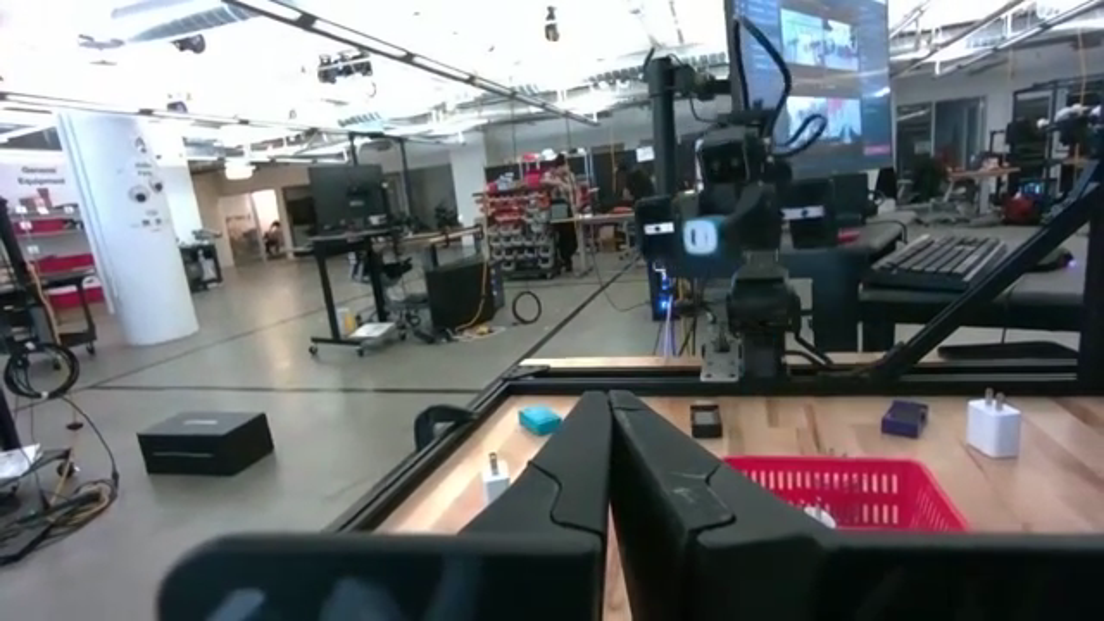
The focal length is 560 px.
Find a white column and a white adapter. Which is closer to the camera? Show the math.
White column: pixel (109, 154), depth ≈ 442.1 cm
White adapter: pixel (994, 416), depth ≈ 52.4 cm
Comparison: 52.4 < 442.1
Answer: white adapter
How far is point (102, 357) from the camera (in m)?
4.639
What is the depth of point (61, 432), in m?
3.173
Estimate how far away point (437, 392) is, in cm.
325.2
